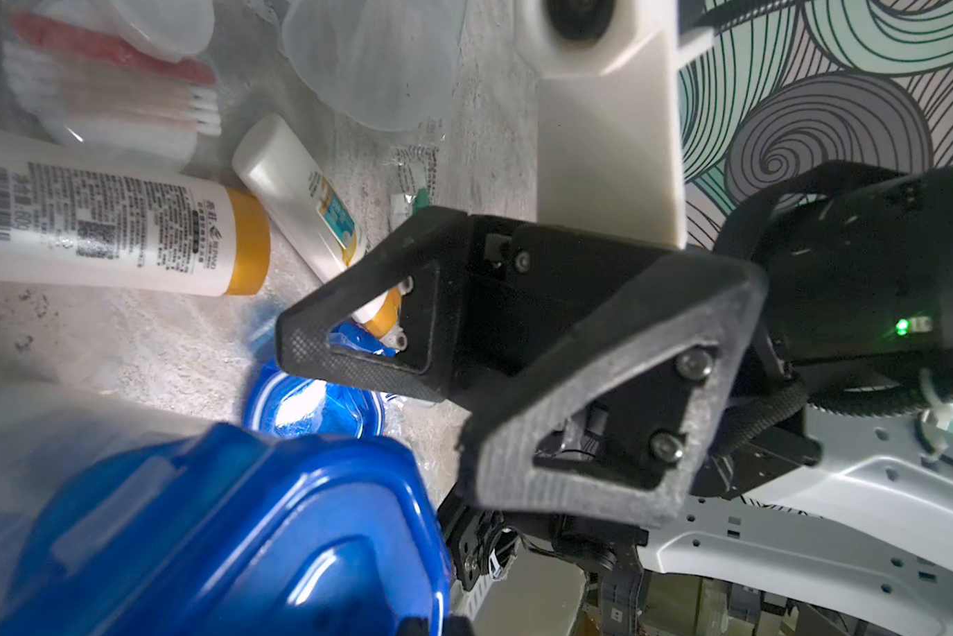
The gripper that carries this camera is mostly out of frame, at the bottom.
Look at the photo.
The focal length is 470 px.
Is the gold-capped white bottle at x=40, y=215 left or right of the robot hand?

Left.

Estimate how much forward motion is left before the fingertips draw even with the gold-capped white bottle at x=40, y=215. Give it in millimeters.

78 mm.

